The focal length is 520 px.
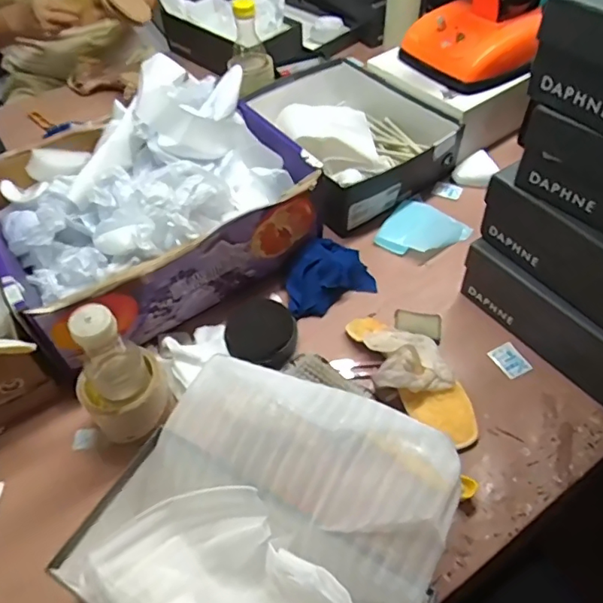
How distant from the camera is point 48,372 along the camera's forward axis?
2.019 ft

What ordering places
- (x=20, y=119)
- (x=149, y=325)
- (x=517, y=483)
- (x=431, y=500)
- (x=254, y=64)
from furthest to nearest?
(x=20, y=119) → (x=254, y=64) → (x=149, y=325) → (x=517, y=483) → (x=431, y=500)

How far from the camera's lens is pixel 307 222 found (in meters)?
0.72

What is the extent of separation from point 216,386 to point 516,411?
1.156ft

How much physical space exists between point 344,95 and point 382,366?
0.57m

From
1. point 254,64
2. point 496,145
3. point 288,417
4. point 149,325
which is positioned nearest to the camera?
point 288,417

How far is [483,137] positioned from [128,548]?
30.68 inches

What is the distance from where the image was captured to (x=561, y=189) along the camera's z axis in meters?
0.53

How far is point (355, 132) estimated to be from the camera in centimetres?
82.6

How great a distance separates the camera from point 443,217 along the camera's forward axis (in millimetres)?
813

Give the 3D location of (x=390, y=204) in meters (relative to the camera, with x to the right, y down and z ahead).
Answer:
(0.138, -0.151, 0.807)

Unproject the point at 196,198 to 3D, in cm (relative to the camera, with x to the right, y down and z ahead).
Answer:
(-12.7, -12.4, 63.1)

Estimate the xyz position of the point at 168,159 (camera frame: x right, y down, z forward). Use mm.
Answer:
(-186, -199, 732)

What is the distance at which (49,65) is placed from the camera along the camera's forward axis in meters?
1.19

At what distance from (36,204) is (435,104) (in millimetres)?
618

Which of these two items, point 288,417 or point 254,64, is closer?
point 288,417

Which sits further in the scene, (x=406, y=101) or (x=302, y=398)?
(x=406, y=101)

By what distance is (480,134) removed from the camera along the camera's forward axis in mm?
865

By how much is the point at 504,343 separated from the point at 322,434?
0.31 m

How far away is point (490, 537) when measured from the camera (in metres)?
0.53

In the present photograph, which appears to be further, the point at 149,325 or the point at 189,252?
the point at 149,325

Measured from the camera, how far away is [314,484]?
461 mm

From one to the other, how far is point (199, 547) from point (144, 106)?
554 millimetres
